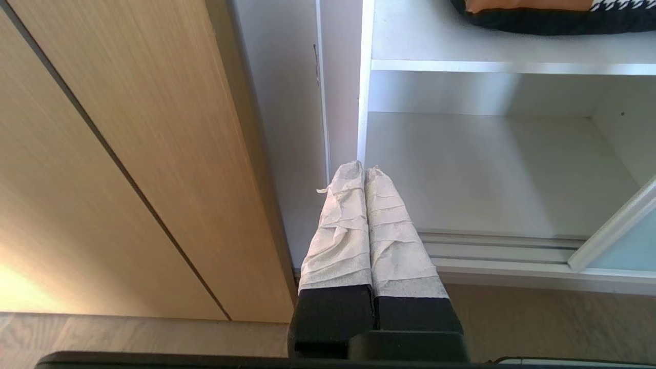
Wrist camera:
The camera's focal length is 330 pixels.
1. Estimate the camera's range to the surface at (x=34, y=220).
Roughly 0.388 meters.
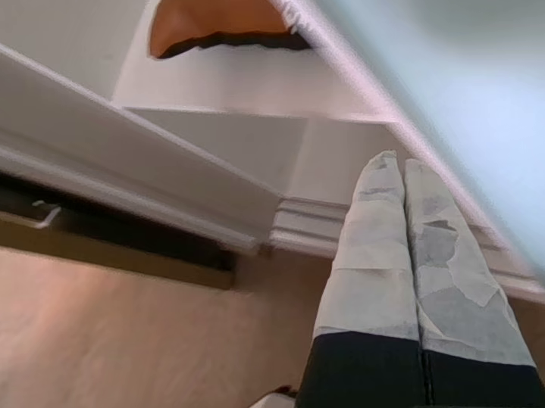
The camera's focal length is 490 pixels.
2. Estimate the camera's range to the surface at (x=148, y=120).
Roughly 0.780 meters.
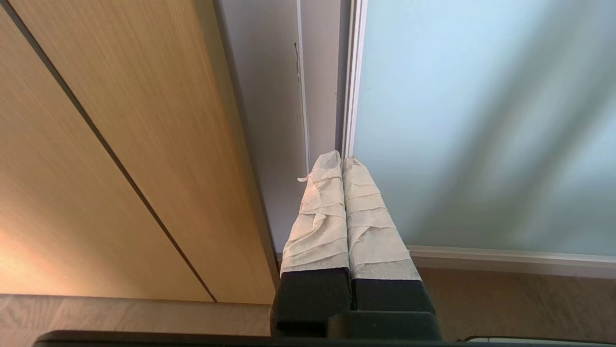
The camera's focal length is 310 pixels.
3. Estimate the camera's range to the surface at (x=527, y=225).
Roughly 0.708 meters.
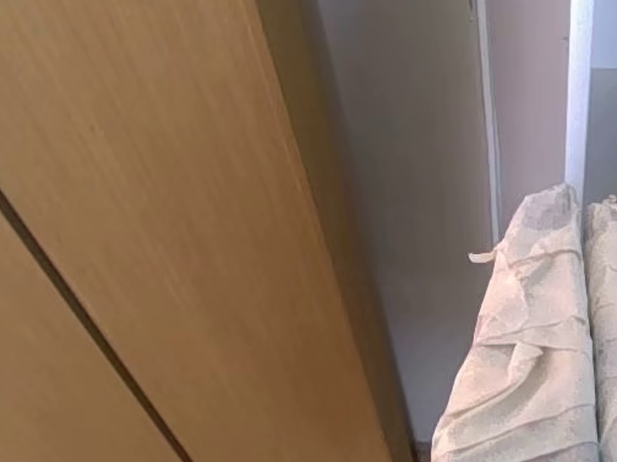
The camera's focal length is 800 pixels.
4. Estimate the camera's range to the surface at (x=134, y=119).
Roughly 0.318 meters.
